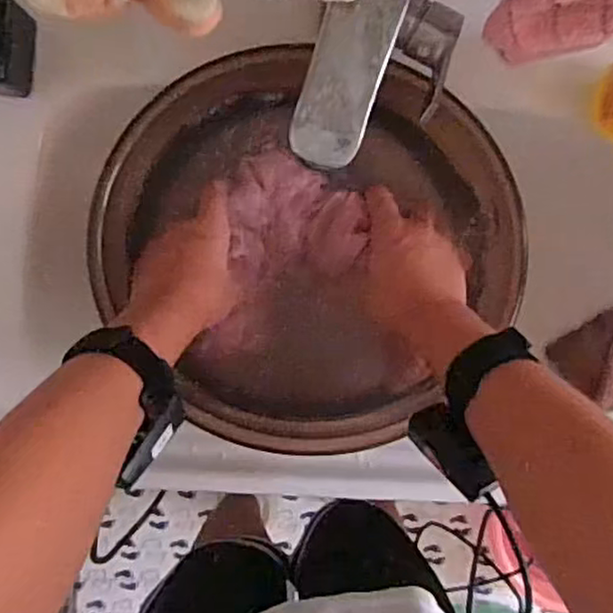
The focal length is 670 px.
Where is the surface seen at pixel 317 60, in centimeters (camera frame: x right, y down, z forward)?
(0.7, -13.2, 34.7)

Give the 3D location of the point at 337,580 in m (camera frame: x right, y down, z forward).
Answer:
(0.039, 0.313, 0.808)

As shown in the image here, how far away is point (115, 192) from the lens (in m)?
0.514

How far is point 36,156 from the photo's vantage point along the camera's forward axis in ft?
1.858

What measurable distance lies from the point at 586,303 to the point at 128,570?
1.018 m

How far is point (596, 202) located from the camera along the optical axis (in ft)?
1.962

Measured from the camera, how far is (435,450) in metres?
0.478

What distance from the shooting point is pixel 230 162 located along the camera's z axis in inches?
21.97

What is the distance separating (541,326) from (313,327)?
0.233m

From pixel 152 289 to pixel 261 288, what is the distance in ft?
0.318

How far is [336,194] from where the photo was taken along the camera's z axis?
22.01 inches

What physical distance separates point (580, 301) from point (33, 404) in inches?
18.68

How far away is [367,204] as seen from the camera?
1.841 ft

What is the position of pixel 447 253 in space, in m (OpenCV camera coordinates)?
(0.117, -0.046, 0.545)

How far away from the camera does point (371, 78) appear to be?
0.348 metres

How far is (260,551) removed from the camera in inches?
32.42
